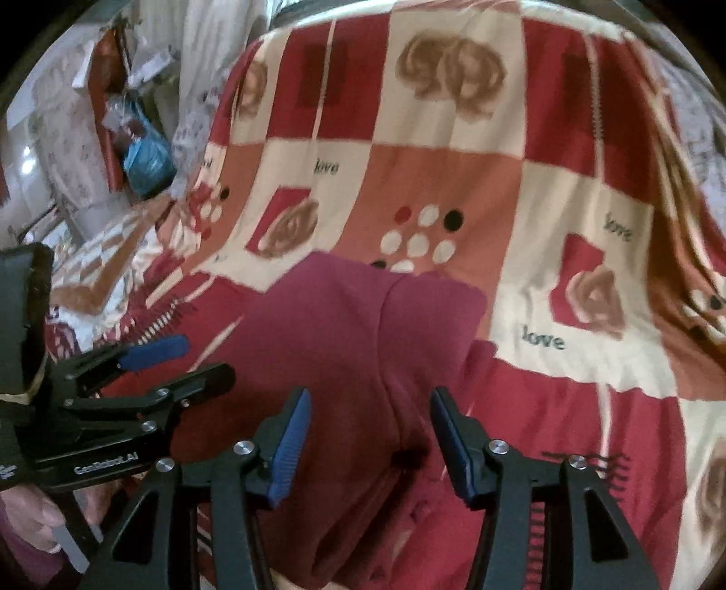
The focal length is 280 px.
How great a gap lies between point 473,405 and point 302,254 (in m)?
0.342

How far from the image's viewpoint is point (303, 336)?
7.40 inches

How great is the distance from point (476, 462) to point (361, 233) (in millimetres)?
397

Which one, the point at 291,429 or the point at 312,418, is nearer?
the point at 291,429

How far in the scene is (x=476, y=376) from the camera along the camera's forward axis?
0.203 meters

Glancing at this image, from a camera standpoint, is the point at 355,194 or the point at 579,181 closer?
the point at 579,181

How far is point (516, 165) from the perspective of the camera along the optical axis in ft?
1.040

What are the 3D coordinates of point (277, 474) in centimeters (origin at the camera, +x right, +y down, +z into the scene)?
(-2.6, 4.5, 7.0)

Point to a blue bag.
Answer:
[148,161]

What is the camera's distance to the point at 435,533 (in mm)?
132

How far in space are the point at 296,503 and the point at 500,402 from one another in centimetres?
17.0

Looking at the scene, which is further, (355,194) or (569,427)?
(355,194)

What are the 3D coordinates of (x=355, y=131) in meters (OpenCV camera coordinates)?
(-0.017, -0.322, 0.400)

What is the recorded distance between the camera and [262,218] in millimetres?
483

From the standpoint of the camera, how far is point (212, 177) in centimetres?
52.8

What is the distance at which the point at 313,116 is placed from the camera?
42.3 centimetres

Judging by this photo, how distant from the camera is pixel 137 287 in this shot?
39.7cm

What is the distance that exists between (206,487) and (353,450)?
7.5 centimetres
